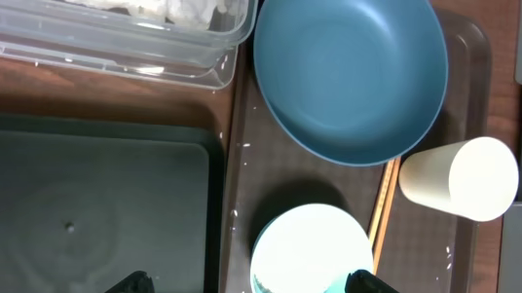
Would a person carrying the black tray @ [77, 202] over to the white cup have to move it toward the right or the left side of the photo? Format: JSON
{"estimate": "right"}

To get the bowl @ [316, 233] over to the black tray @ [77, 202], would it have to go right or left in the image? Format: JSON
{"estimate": "left"}

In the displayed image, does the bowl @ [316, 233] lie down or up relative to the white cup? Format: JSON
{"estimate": "down"}

